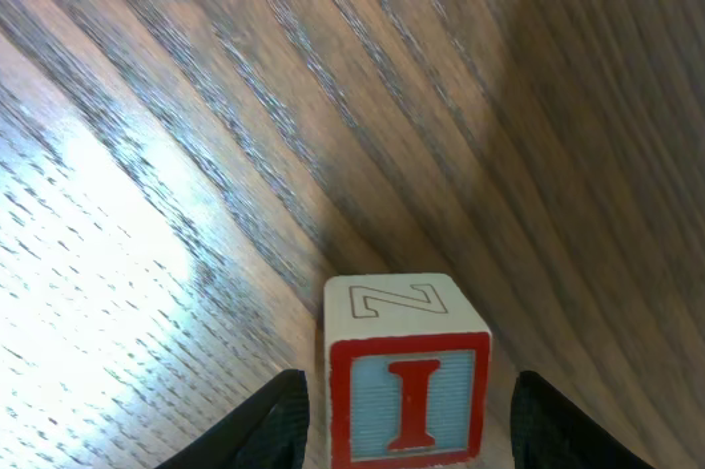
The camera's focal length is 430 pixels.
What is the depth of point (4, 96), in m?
0.08
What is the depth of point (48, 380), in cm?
9.6
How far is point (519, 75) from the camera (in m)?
0.10
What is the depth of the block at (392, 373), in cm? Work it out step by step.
Actual size ~ 3.0 cm
Opposite edges: (325, 376), (488, 371)
Apparent size = sqrt((488 - 325)**2 + (376 - 371)**2) = 163 px
Distance from the camera = focal length * actual size / apparent size = 430 * 3.0 / 163 = 7.9 cm
